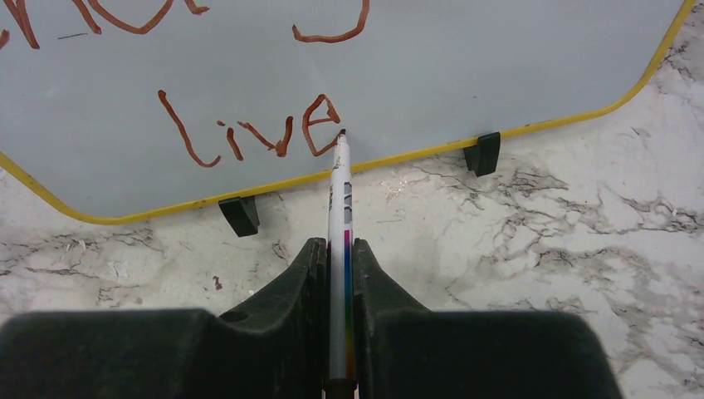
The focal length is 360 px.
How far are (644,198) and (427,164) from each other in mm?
156

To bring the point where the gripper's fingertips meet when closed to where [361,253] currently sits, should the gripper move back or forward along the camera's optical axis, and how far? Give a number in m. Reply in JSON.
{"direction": "back", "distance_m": 0.024}

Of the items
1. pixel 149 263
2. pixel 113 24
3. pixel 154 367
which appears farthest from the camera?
pixel 149 263

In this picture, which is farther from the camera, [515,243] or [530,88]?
[515,243]

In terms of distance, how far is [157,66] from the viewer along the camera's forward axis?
0.151 m

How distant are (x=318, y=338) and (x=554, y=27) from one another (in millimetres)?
178

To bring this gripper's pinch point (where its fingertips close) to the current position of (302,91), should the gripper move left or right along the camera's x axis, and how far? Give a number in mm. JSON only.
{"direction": "left", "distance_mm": 20}

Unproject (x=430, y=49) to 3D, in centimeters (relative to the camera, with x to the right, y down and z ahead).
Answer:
(3.6, -7.2, 16.9)

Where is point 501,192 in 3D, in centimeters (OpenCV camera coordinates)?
(10.1, -0.7, 24.8)

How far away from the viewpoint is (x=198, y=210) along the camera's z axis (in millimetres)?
241

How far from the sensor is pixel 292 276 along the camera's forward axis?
102mm

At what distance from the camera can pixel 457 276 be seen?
24.4cm

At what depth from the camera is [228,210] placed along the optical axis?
209 mm

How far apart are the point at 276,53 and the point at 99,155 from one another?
10.5 cm

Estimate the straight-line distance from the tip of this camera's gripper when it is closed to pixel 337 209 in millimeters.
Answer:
16

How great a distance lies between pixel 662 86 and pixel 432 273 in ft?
0.699

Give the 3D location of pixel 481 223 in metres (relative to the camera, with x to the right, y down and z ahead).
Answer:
(0.087, 0.014, 0.247)

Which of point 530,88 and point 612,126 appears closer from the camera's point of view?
point 530,88

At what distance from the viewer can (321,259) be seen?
12.0cm

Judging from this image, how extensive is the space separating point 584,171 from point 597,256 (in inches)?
2.34

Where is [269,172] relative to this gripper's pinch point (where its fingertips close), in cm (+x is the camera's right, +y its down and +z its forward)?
(-4.4, -3.6, 5.9)

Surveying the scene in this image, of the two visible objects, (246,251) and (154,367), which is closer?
(154,367)

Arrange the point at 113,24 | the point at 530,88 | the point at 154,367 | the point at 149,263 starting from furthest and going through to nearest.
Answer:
the point at 149,263, the point at 530,88, the point at 113,24, the point at 154,367

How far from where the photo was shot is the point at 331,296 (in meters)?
0.118

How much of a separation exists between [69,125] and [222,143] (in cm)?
6.7

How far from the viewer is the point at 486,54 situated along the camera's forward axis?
176mm

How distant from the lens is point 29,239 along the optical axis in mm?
238
